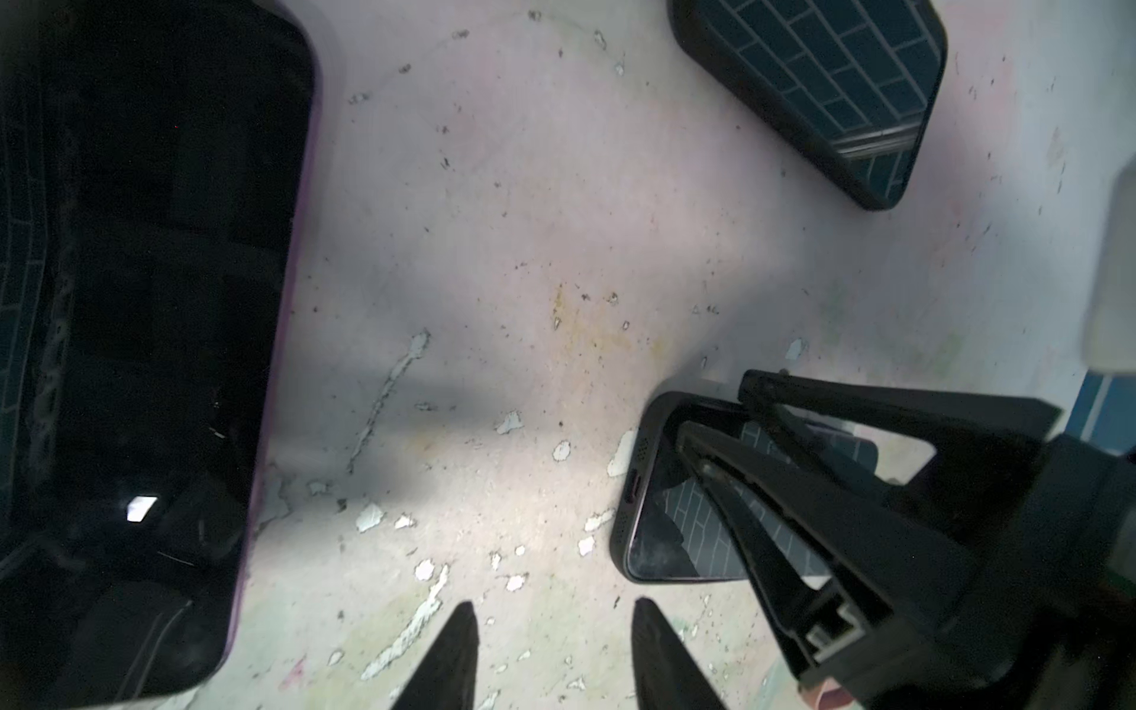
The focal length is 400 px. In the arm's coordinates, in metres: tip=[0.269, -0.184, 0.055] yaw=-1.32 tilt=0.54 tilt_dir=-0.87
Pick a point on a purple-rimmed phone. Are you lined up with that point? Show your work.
Purple-rimmed phone: at (142, 338)
Going straight down, the gripper lands at: (482, 518)
Error right in the image ~ -0.072 m
Error up in the image ~ 0.062 m
Image right, in the arm's axes = (cos(yaw), sin(yaw)) = (cos(-1.32), sin(-1.32)) = (0.248, -0.969)
Image up, in the arm's axes = (-sin(yaw), cos(yaw)) = (0.969, 0.248)
Move = error right * image right + error up * image up = -0.072 * (0.248, -0.969) + 0.062 * (0.969, 0.248) = (0.042, 0.085) m
Goal = tip + move = (0.269, -0.184) + (0.042, 0.085) = (0.311, -0.099) m
Length of the move = sqrt(0.042**2 + 0.085**2) = 0.095 m
Lined up (within 0.02 m)? 0.095 >= 0.02, so no
